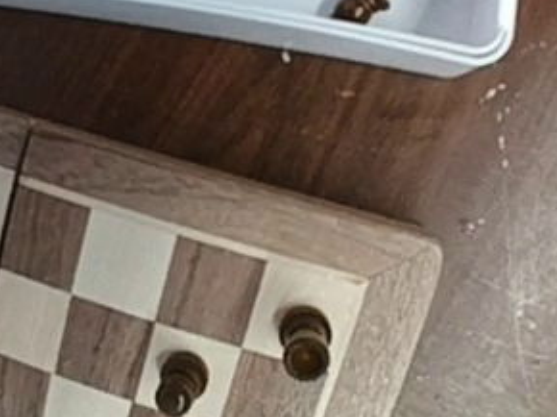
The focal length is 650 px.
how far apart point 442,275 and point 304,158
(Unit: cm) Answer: 6.6 centimeters.
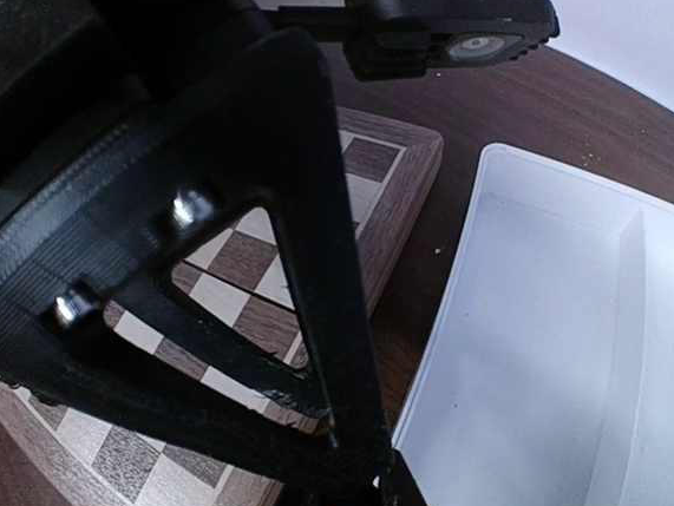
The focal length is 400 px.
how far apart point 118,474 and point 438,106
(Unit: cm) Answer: 31.7 centimeters.
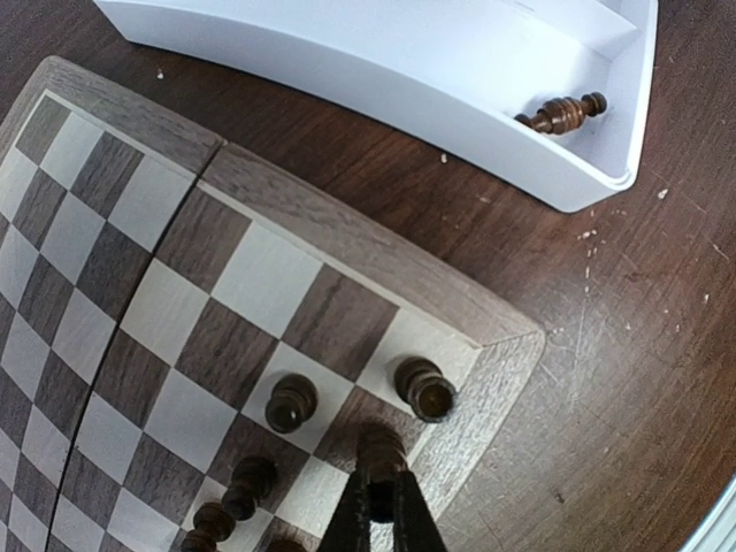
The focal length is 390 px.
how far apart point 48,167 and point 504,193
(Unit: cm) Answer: 21.1 centimeters.
